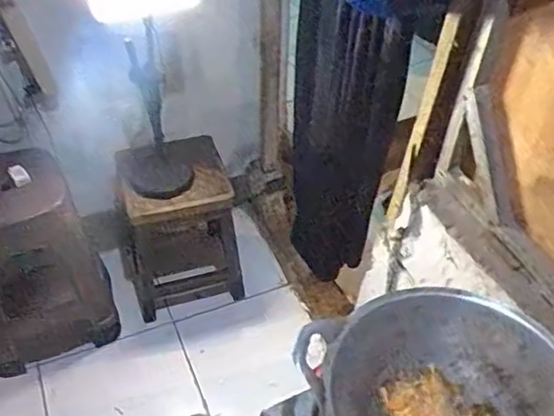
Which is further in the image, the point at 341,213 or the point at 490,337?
the point at 341,213

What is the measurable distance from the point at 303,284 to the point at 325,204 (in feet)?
0.942

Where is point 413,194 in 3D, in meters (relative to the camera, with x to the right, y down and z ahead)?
(0.275, -0.028, 1.234)

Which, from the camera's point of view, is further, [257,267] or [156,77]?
[257,267]

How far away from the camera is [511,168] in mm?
1063

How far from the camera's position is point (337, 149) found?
2.010 m

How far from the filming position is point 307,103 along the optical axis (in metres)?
1.976

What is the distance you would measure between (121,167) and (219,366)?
2.123ft

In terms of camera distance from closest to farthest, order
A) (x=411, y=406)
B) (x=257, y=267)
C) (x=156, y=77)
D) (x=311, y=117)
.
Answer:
1. (x=411, y=406)
2. (x=156, y=77)
3. (x=311, y=117)
4. (x=257, y=267)

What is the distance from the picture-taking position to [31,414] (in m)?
1.717

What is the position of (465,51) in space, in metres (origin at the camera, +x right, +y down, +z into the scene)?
(0.335, -0.279, 1.093)

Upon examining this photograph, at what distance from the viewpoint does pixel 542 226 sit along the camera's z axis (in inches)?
40.52

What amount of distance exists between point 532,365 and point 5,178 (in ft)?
4.375

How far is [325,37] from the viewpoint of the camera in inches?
65.02

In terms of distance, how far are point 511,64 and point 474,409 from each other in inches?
22.12

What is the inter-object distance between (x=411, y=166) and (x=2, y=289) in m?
1.238

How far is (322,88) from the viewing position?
185.2 centimetres

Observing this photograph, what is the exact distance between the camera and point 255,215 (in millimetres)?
2289

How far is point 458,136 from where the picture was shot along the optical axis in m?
1.152

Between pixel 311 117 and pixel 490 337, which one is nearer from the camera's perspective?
pixel 490 337

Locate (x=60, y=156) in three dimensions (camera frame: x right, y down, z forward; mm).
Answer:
(-604, -144, 1686)

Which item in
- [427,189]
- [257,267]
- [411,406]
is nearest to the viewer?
[411,406]

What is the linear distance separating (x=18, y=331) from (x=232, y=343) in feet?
2.090
